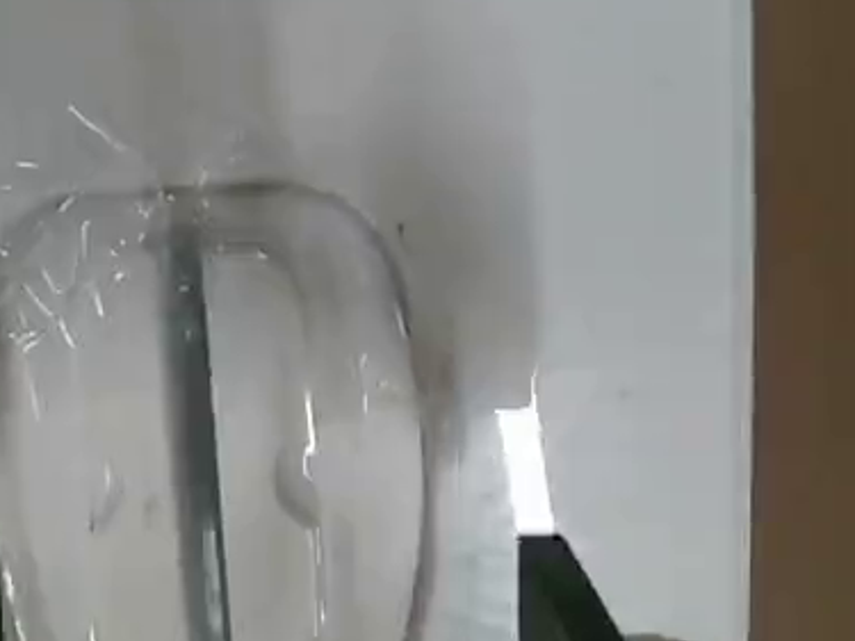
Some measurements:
If I'm looking through this camera, how far away is the handle at (192, 471)? Measure in cm. No need to be exact.
18

Where does the handle at (192, 471) sit, left or right, with respect to the gripper?
left

